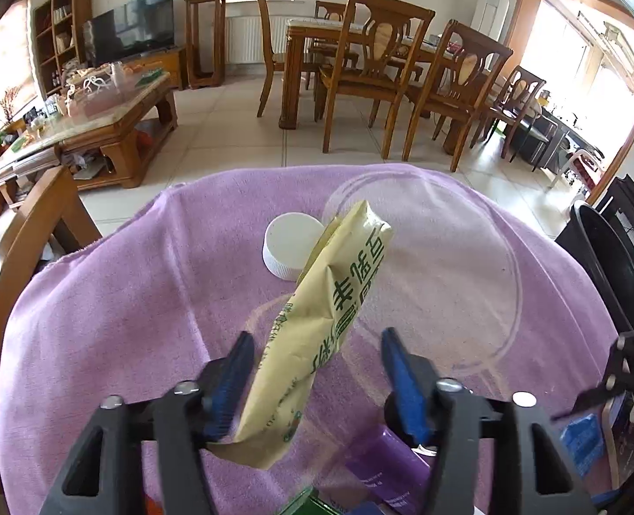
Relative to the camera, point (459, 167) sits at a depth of 1.80 m.
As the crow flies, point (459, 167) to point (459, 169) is 0.05 m.
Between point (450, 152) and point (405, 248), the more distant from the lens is point (450, 152).
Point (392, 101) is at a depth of 1.37 m.
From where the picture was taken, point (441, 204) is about 0.20 m away.
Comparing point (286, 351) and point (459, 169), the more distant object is point (459, 169).
